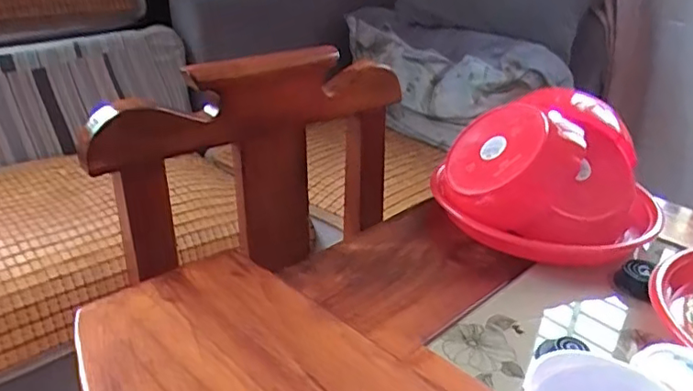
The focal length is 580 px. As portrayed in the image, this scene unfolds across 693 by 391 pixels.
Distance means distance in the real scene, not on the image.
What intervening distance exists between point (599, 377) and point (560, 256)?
1.016 ft

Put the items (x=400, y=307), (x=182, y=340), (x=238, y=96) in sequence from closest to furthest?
1. (x=182, y=340)
2. (x=400, y=307)
3. (x=238, y=96)

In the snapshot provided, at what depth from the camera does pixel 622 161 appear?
0.70 metres

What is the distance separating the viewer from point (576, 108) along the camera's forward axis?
2.459 feet

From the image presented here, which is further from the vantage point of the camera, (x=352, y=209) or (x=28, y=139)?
(x=28, y=139)

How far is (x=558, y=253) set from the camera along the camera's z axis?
654mm

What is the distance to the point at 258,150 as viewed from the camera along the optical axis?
0.85 metres

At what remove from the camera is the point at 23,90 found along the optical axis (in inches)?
67.62

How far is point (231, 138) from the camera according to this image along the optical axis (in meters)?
0.81

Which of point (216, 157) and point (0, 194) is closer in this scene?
point (0, 194)

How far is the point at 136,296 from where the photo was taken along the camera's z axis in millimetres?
572

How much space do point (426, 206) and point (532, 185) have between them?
0.17 metres

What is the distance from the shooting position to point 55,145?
68.53 inches

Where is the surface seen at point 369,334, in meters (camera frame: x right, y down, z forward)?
(0.021, 0.128, 0.533)

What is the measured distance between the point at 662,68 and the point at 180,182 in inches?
71.37

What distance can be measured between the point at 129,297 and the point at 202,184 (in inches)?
39.80

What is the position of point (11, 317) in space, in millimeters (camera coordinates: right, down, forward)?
(-646, 234, 1117)

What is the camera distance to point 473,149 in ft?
2.42

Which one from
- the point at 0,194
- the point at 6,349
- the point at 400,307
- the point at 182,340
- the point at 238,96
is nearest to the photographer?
the point at 182,340

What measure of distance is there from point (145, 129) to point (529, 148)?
0.46 metres

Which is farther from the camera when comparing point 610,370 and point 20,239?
point 20,239

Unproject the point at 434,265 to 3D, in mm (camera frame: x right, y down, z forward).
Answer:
(100, 79, 652)

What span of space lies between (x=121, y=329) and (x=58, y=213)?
957 mm
